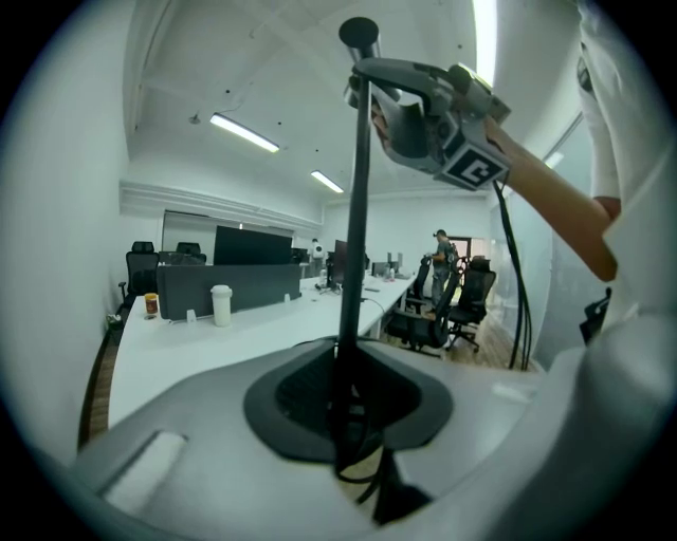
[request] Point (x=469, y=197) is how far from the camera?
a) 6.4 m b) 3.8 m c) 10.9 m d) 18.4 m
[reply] b) 3.8 m
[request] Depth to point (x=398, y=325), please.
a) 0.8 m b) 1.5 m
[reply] b) 1.5 m
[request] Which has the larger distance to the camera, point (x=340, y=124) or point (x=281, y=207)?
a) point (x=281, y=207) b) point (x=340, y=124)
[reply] a) point (x=281, y=207)
